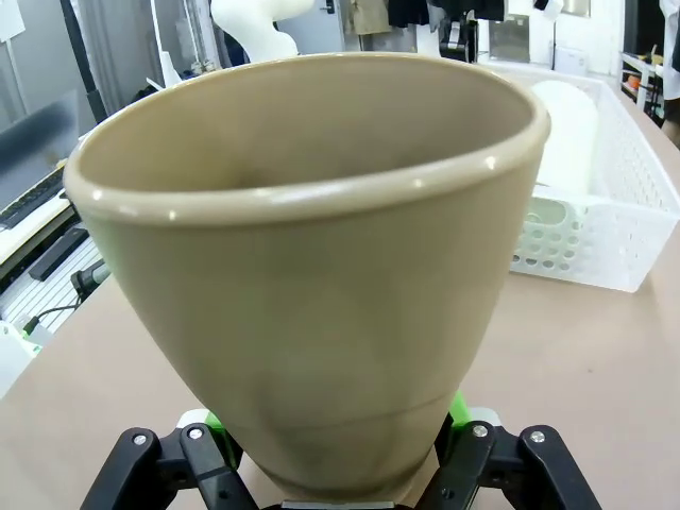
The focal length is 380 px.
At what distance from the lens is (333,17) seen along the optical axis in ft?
9.933

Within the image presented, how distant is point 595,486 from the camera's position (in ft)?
0.430

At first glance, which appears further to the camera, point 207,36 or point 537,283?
point 207,36

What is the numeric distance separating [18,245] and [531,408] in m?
0.872

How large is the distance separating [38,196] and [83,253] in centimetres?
30.1

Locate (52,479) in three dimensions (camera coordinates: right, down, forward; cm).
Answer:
(-17.3, 12.5, 15.6)

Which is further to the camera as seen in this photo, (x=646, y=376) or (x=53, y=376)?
(x=53, y=376)

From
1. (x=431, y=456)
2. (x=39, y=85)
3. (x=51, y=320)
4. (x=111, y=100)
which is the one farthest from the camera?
(x=111, y=100)

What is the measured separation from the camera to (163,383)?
8.28 inches

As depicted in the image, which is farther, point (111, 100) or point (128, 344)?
point (111, 100)

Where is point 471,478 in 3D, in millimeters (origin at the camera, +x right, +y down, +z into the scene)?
(31, 51, 81)

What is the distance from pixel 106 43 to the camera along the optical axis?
83.24 inches

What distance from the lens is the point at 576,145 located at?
0.777 ft

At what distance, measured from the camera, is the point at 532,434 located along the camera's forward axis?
0.091 meters

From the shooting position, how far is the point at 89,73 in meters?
0.475

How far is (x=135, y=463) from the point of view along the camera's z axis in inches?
3.17

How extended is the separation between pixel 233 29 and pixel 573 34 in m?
3.536

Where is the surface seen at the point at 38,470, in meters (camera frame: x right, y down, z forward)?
(-0.189, 0.125, 0.160)

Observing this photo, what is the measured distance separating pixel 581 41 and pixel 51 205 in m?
4.022

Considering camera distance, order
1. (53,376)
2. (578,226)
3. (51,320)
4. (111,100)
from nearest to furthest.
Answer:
(578,226) < (53,376) < (51,320) < (111,100)

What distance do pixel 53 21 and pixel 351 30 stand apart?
264.0 centimetres

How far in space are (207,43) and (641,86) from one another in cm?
418.1

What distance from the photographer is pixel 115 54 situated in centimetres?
222.3
